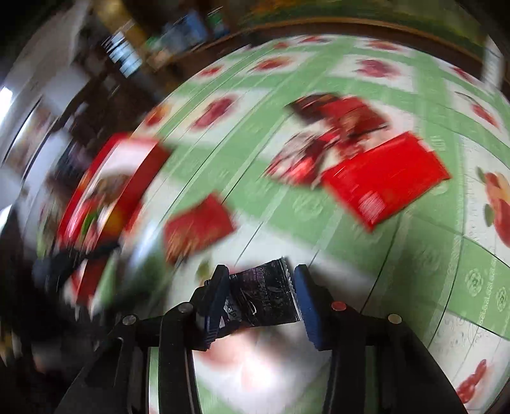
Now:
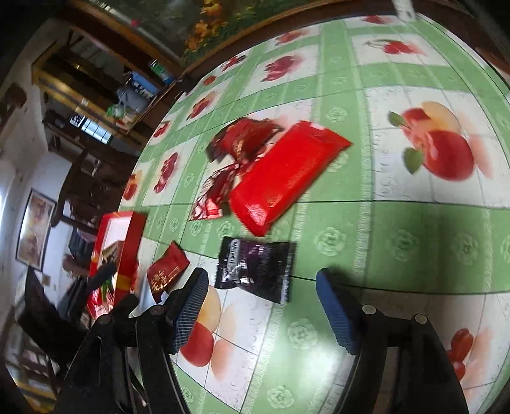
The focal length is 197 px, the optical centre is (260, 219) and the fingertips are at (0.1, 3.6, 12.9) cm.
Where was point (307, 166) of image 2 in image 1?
[422, 180]
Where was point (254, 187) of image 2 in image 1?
[369, 175]
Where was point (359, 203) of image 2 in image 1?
[453, 234]
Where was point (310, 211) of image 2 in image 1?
[415, 224]
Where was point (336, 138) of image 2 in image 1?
[440, 165]
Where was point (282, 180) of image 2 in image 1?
[400, 181]
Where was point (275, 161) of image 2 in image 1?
[393, 159]
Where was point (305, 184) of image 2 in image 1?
[415, 195]
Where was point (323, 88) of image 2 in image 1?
[424, 111]
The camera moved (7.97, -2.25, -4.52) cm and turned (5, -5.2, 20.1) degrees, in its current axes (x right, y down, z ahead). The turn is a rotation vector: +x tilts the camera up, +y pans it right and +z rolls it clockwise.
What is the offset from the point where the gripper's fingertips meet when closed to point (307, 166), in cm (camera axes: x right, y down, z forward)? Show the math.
In image 1: (422, 180)
Lens distortion: too large to triangulate
Estimated depth ≈ 14.7 cm
Right of the camera ≈ 3.7 cm
Down from the camera ≈ -4.1 cm
From the fingertips = (right, down, depth) - fingertips = (3.7, -4.1, 14.7) - (0.1, 3.6, 12.9) = (3.6, -7.7, 1.8) cm
Would the fingertips close on that exact spot? no
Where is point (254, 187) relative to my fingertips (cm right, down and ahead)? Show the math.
In image 1: (369, 175)
Lens distortion: too large to triangulate
Estimated depth ≈ 16.4 cm
Right of the camera = (x - centre x) · depth / focal length = (254 - 260) · 16.4 / 197 = -0.5 cm
Down from the camera = (y - centre y) · depth / focal length = (187 - 219) · 16.4 / 197 = -2.7 cm
From the fingertips = (right, down, depth) - fingertips = (-0.5, -2.7, 16.4) - (0.1, 3.6, 12.9) = (-0.6, -6.3, 3.5) cm
Would the fingertips close on that exact spot? no
